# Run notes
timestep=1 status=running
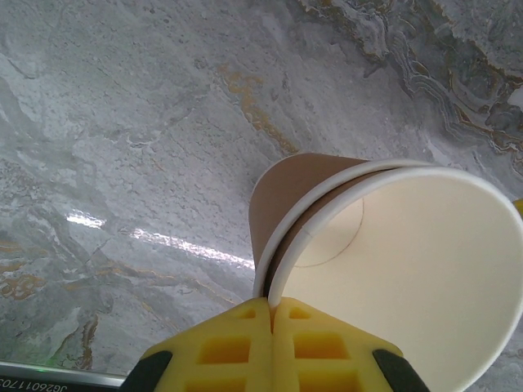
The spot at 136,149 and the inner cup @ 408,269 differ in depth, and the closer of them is the inner cup @ 408,269.
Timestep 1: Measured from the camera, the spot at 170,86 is 0.183 meters away.
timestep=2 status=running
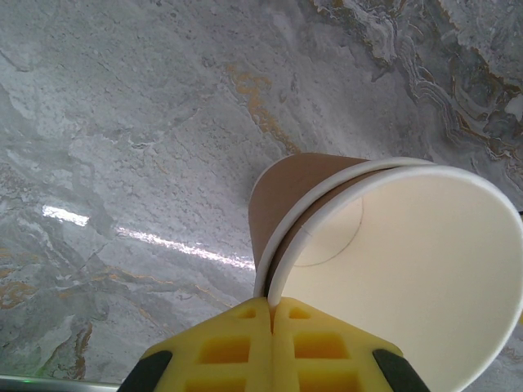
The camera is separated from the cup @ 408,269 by 0.138 meters.
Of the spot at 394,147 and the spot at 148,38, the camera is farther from the spot at 394,147.
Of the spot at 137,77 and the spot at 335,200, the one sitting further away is the spot at 137,77.
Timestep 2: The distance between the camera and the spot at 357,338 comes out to 0.067 meters.
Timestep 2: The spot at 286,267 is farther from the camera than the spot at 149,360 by 0.021 meters.
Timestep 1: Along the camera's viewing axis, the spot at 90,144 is 0.181 meters out.
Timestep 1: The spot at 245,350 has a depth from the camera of 0.071 meters.
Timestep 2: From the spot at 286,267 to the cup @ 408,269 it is 0.082 meters.
